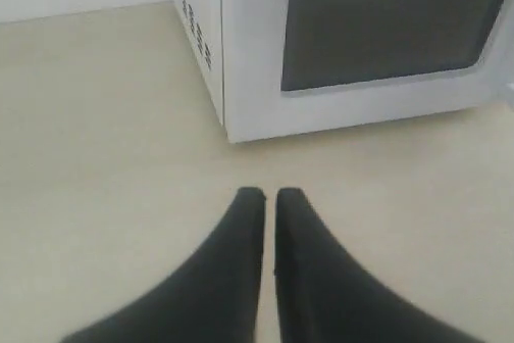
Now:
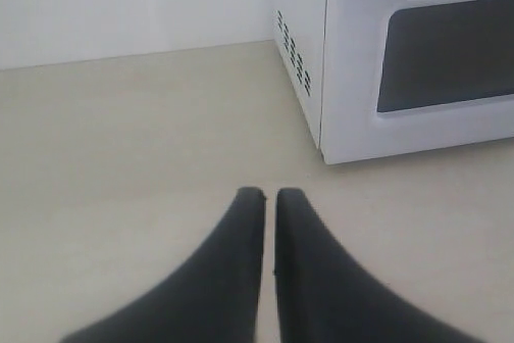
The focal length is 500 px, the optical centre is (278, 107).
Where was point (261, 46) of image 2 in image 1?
[160, 8]
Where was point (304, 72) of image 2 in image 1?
[204, 45]
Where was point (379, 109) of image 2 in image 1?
[284, 88]
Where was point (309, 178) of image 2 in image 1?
[213, 159]
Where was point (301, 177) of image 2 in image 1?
[205, 158]
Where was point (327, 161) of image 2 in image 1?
[232, 139]
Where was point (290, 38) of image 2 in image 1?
[188, 4]
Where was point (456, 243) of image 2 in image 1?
[359, 219]
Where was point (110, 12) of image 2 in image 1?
out of view
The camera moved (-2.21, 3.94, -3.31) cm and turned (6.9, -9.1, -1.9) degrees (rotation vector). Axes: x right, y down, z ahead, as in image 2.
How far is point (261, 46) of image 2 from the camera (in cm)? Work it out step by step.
In image 1: (160, 8)
Lens distortion: small
With the camera's turn undone = (160, 8) rotated by (-6.9, 9.1, 1.9) degrees = (245, 69)
Disparity in y = 69 - 46 = 23 px
Pixels from centre = 69 - 107 = -38 px
Depth = (focal length * move down - pixels from centre * move ahead) / disparity = (500 * 3.94 - (-38) * (-3.31)) / 23 = (1970 - 125.78) / 23 = 1844.22 / 23 = 80.2 cm
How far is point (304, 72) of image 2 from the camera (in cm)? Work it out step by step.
In image 1: (204, 45)
Lens distortion: small
With the camera's turn undone = (204, 45) rotated by (-6.9, 9.1, 1.9) degrees = (285, 105)
Disparity in y = 105 - 72 = 33 px
Pixels from centre = 105 - 107 = -2 px
Depth = (focal length * move down - pixels from centre * move ahead) / disparity = (500 * 3.94 - (-2) * (-3.31)) / 33 = (1970 - 6.62) / 33 = 1963.38 / 33 = 59.5 cm
